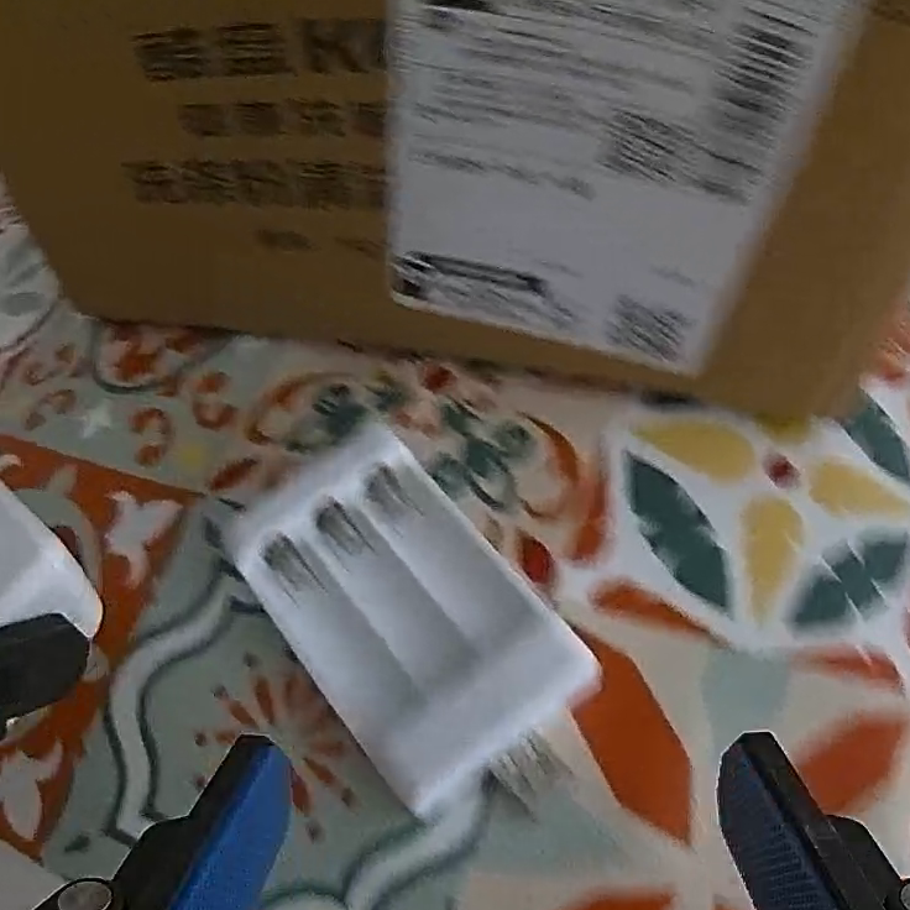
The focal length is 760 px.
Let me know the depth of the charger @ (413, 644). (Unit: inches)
The charger @ (413, 644) lies at roughly 6.1 in from the camera.
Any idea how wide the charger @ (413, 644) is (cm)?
The charger @ (413, 644) measures 4.7 cm across.
